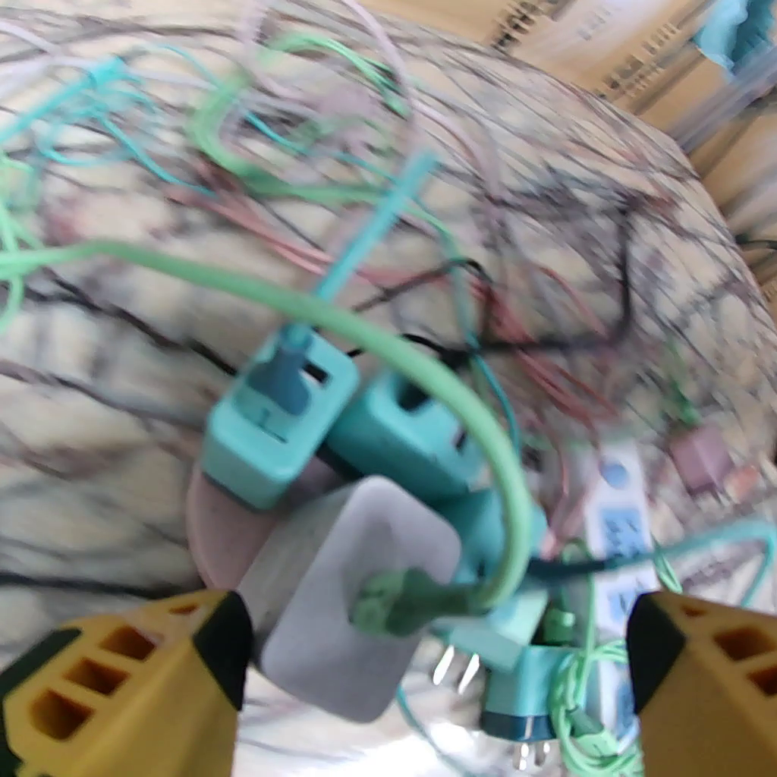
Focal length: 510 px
**Question:** Lateral offset, tool tip to the white plug at pixel (356,592)? (Unit: m)
**Answer:** 0.013 m left

**Question:** How far is it, along the gripper's heading, from the fingertips to the white plug at pixel (356,592)? (Unit: m)
**Answer:** approx. 0.007 m

